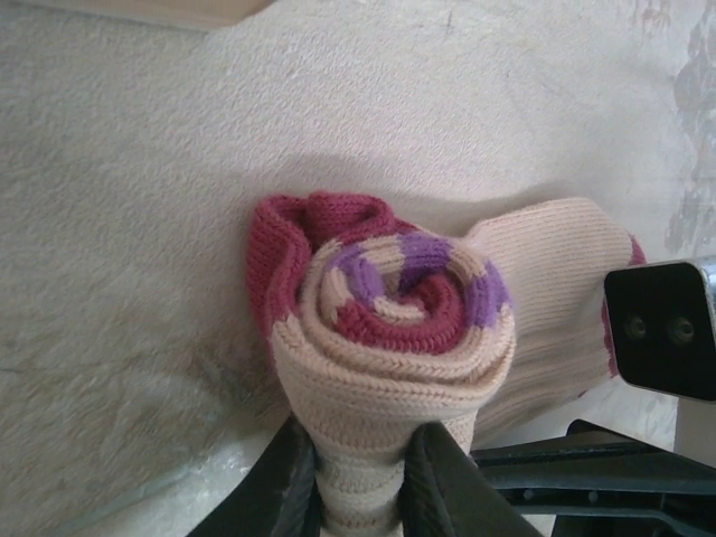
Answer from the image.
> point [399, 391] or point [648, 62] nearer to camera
point [399, 391]
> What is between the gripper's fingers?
Part of a rolled-up knitted sock is between the gripper's black fingers.
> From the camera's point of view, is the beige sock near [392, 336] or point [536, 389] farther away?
point [536, 389]
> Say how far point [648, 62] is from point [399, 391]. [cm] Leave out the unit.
22.3
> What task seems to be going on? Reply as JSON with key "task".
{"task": "gripping a partly rolled sock"}
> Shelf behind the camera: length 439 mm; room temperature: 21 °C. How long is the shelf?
439 mm
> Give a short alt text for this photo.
Black gripper pinching a rolled, patterned knit sock
